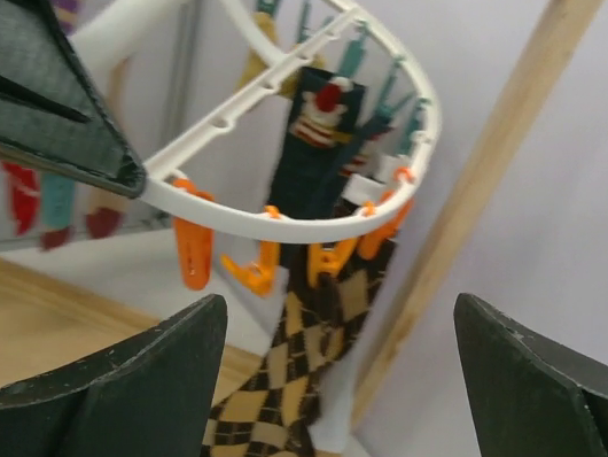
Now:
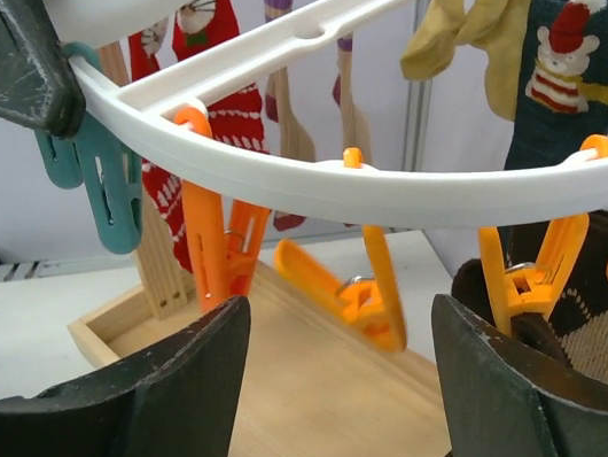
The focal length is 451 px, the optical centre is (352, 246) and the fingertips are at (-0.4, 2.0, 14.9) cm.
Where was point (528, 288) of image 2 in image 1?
[328, 260]
